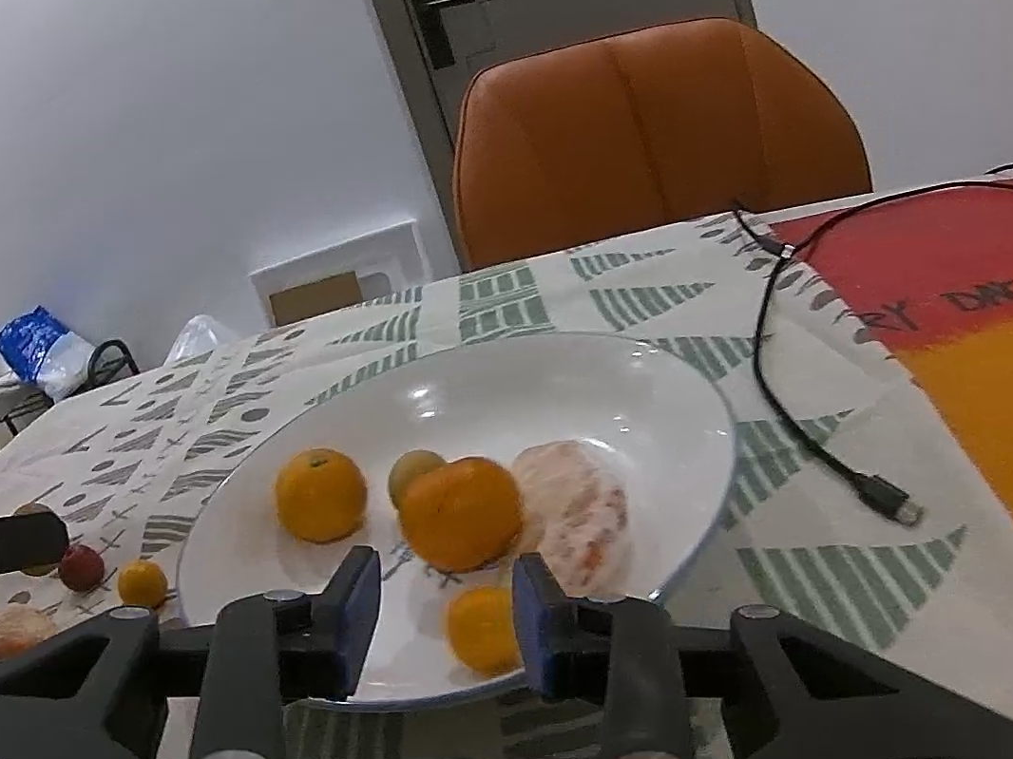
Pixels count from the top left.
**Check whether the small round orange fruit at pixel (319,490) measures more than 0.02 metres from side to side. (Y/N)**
Y

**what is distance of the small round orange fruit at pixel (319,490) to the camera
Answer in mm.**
285 millimetres

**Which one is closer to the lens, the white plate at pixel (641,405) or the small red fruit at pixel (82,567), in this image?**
The white plate

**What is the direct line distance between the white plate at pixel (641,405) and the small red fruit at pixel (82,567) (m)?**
0.285 metres

